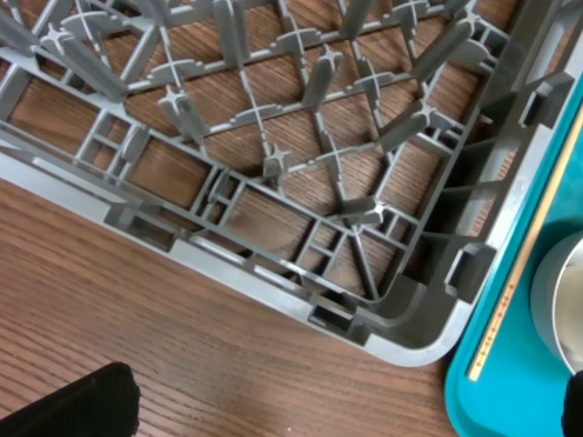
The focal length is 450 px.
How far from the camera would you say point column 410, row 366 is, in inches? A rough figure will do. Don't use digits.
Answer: eight inches
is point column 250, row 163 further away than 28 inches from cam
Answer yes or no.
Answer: no
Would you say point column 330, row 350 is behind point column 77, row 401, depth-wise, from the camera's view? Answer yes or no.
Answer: yes
